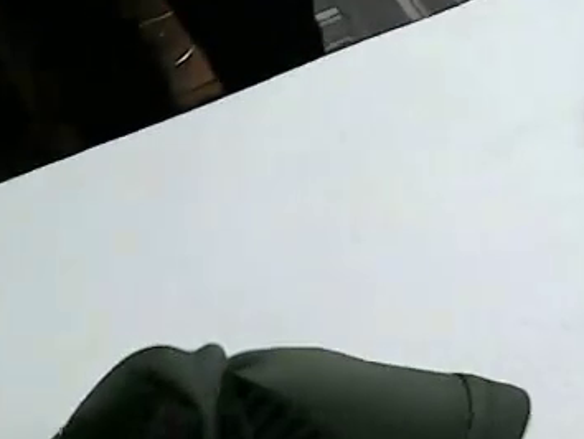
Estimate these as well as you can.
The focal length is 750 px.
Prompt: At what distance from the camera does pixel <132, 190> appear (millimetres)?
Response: Around 464mm

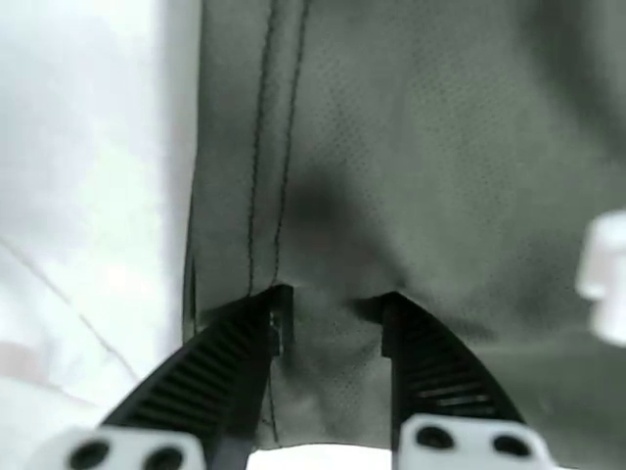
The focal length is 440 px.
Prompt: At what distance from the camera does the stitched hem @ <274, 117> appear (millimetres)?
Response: Around 97mm

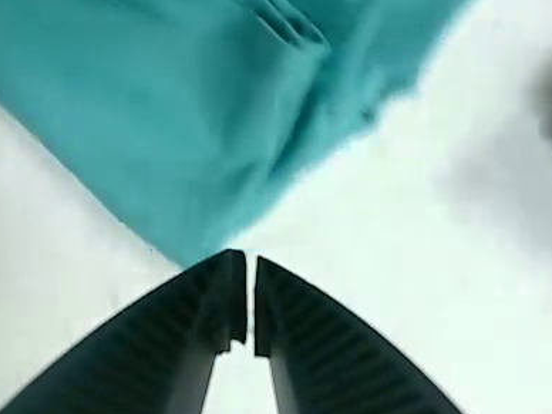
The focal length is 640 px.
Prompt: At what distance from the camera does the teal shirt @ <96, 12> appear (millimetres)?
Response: Around 189mm

